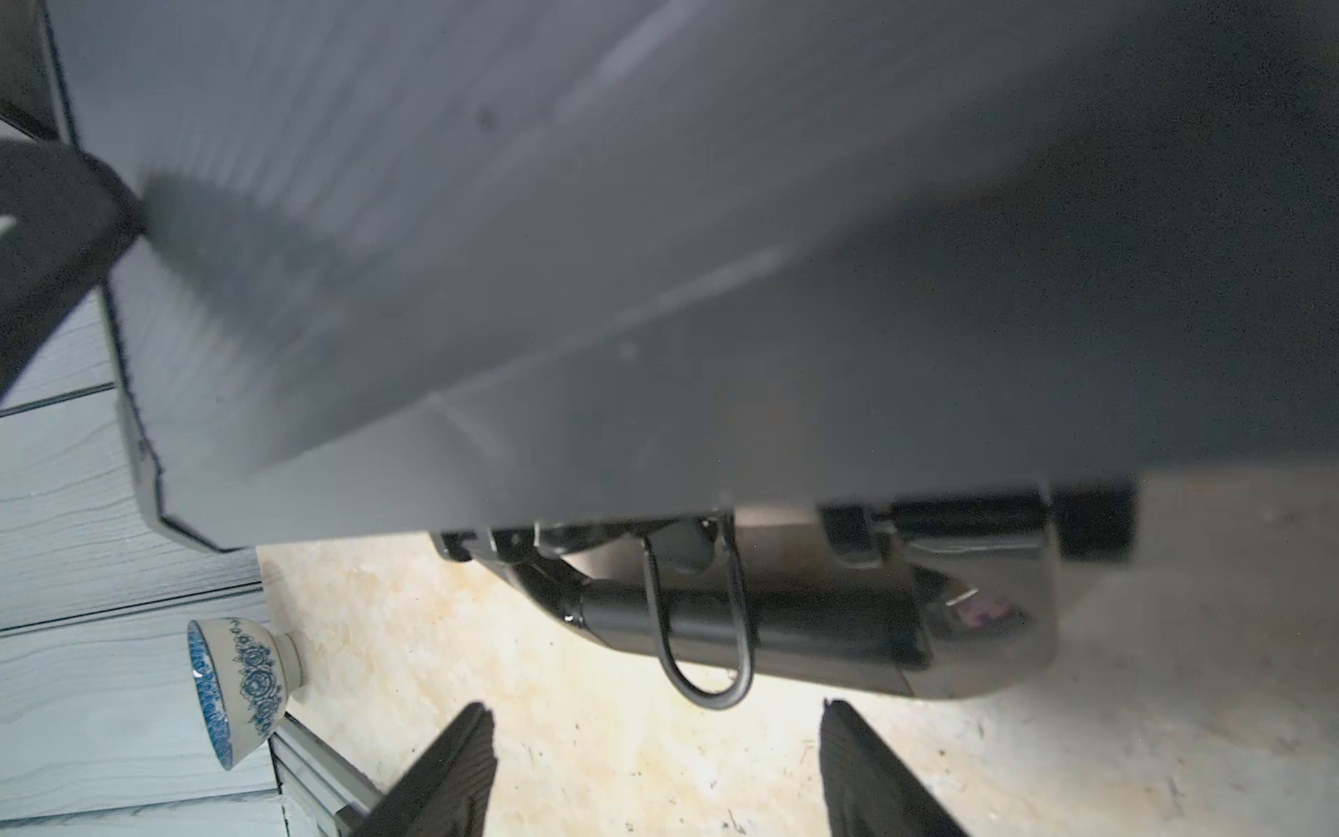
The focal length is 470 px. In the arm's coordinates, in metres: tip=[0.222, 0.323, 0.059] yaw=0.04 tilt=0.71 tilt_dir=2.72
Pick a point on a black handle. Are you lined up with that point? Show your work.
Black handle: pixel (744, 627)
Where the gripper would land, going straight down: (719, 650)
Error right in the picture ≈ 0.007 m
Error up in the picture ≈ 0.009 m
Picture right, in the arm's axes = (cos(yaw), sin(yaw)) = (cos(0.04), sin(0.04)) = (0.999, 0.040)
Picture up, in the arm's axes = (-sin(yaw), cos(yaw)) = (-0.040, 0.999)
Move = error right × picture right + error up × picture up = 0.007 × (0.999, 0.040) + 0.009 × (-0.040, 0.999) = (0.007, 0.009) m
Goal = tip + move = (0.222, 0.323) + (0.007, 0.009) = (0.229, 0.332) m
Distance to move = √(0.007² + 0.009²) = 0.011 m
Lined up (within 0.02 m)? 0.011 < 0.02, so yes
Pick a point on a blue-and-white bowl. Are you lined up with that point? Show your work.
Blue-and-white bowl: pixel (243, 681)
Where the gripper would land, going straight down: (719, 650)
Error right in the picture ≈ -0.400 m
Error up in the picture ≈ -0.169 m
Picture right, in the arm's axes = (cos(yaw), sin(yaw)) = (cos(0.04), sin(0.04)) = (0.999, 0.040)
Picture up, in the arm's axes = (-sin(yaw), cos(yaw)) = (-0.040, 0.999)
Move = error right × picture right + error up × picture up = -0.400 × (0.999, 0.040) + (-0.169) × (-0.040, 0.999) = (-0.393, -0.185) m
Goal = tip + move = (0.222, 0.323) + (-0.393, -0.185) = (-0.171, 0.138) m
Distance to move = √((-0.393)² + (-0.185)²) = 0.434 m
Lined up (within 0.02 m)? 0.434 ≥ 0.02, so no
